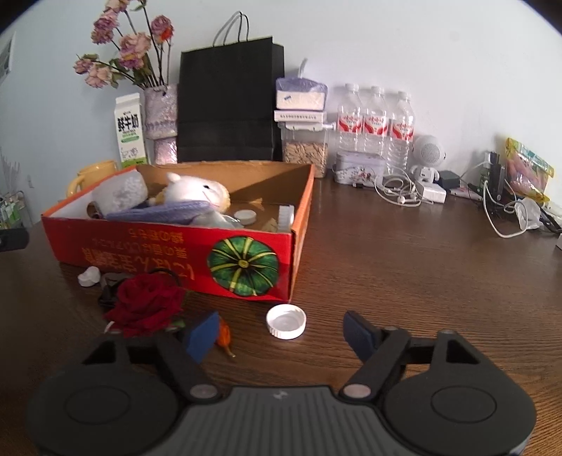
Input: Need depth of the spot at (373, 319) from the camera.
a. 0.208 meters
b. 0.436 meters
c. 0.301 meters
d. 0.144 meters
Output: a. 0.208 meters
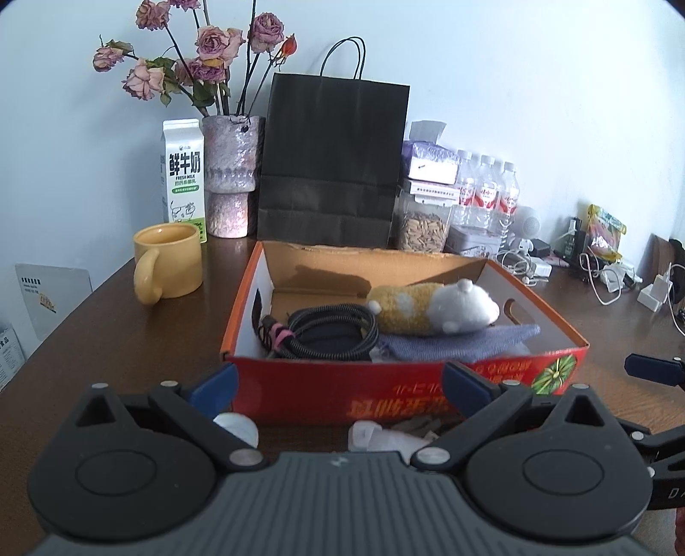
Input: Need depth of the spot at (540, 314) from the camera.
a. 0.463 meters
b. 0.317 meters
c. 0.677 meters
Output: b. 0.317 meters
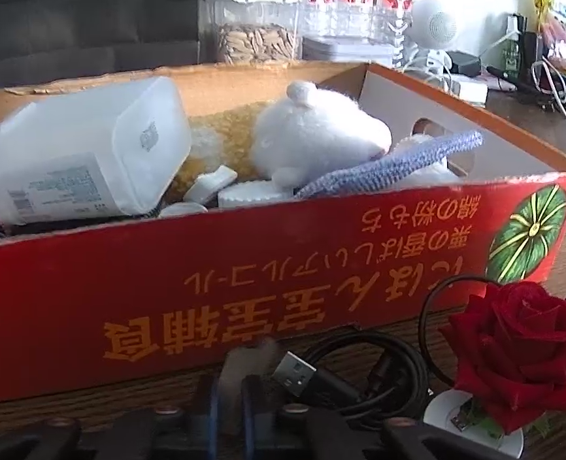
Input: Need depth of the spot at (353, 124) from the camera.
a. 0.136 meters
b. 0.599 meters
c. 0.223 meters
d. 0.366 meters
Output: c. 0.223 meters
